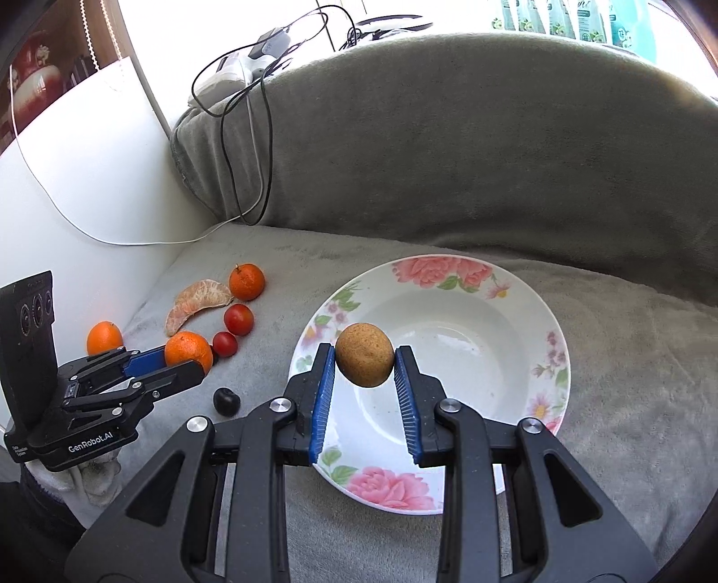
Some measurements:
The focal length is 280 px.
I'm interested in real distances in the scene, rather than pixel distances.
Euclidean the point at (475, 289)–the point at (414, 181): 118 mm
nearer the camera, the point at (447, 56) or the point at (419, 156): the point at (447, 56)
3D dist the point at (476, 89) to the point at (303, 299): 238 mm
